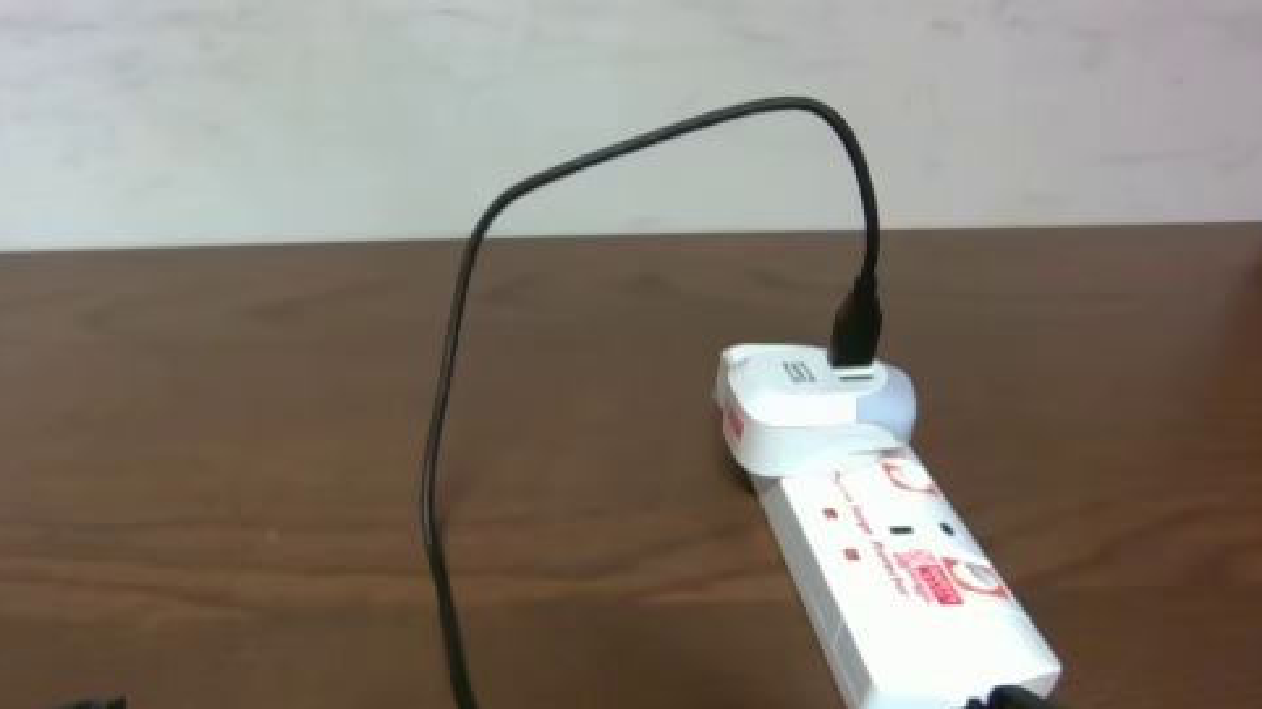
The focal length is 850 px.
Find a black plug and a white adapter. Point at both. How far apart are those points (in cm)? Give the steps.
Black plug: pixel (857, 328), depth ≈ 31.8 cm
White adapter: pixel (928, 631), depth ≈ 25.9 cm
Difference across the image ≈ 10.3 cm
Depth difference = 31.8 - 25.9 = 5.9 cm
Total distance = √(difference across the image² + depth difference²) = √(10.3² + 5.9²) = 11.9 cm
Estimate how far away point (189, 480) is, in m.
0.37
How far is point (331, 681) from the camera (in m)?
0.28
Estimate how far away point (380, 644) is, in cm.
29.5
